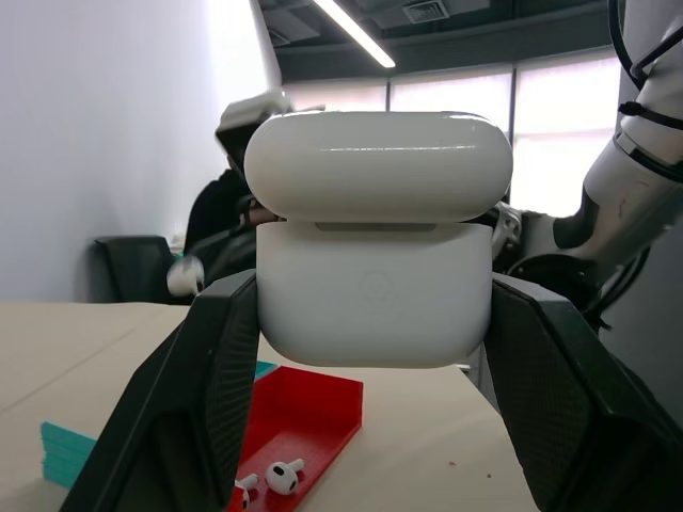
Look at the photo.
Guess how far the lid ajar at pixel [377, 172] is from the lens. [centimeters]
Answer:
7.6 cm
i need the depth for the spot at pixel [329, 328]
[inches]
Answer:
3.4 in
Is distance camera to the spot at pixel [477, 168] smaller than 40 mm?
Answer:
no
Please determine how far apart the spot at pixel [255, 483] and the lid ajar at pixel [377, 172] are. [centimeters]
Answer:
24.9 cm
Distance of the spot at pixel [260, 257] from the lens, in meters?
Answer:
0.094 m
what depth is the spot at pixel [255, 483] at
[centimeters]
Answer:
26.1 cm
